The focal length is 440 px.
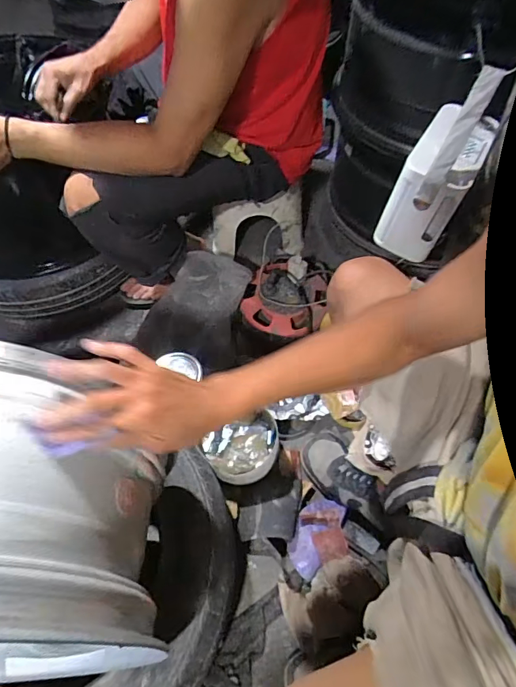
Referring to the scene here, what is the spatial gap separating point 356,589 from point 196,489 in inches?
11.83

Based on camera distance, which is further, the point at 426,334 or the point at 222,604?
the point at 222,604

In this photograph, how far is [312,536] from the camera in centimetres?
77.3

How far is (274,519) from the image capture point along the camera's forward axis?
0.76 m

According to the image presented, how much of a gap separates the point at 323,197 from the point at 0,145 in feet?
2.89

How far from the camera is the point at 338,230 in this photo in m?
1.15

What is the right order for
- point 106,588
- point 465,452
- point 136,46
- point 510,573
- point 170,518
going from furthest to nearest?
point 136,46 → point 170,518 → point 465,452 → point 106,588 → point 510,573

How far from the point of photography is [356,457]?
663 millimetres

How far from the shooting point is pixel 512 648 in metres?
0.39

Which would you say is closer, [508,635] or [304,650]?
[508,635]

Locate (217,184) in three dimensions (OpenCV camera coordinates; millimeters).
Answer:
(-77, -303, 841)

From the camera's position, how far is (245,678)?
0.67 metres

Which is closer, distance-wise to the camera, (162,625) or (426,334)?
(426,334)

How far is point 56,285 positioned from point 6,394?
2.054 feet

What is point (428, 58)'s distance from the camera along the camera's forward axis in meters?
0.78

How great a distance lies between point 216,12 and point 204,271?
50.7 centimetres

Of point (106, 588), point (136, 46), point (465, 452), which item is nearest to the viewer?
point (106, 588)

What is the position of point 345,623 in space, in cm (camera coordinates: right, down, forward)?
(13.3, 42.4, 66.6)

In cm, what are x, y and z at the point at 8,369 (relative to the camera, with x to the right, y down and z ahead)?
(-24.2, 2.5, 42.6)

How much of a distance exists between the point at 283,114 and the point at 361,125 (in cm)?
22.5

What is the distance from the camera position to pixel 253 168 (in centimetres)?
85.5

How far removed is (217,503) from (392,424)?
0.956 feet

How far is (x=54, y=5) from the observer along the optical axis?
119.7cm
